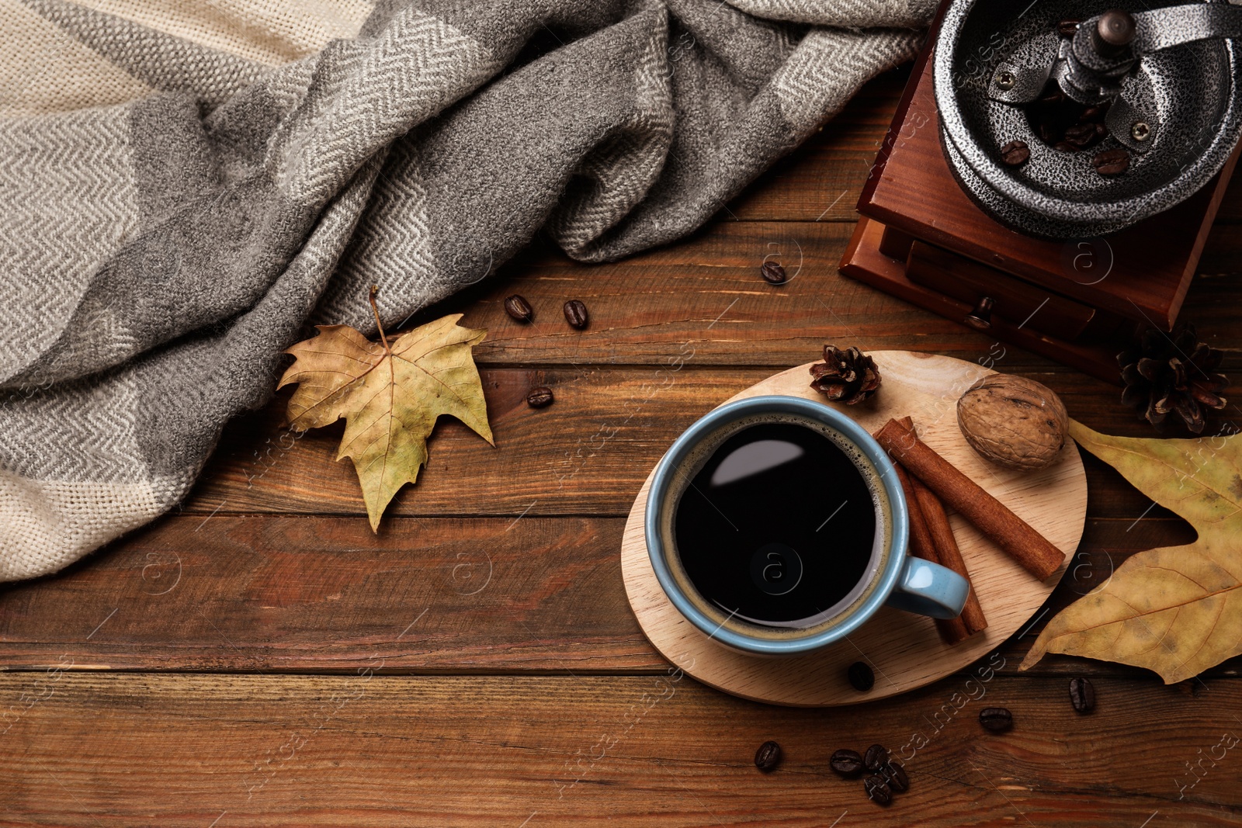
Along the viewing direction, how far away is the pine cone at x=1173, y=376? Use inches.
17.0 in

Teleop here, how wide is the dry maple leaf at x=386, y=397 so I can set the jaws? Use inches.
2.8 in

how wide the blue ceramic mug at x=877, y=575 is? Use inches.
3.2 in

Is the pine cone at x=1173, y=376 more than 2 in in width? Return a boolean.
false

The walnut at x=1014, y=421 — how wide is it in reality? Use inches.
1.2 in

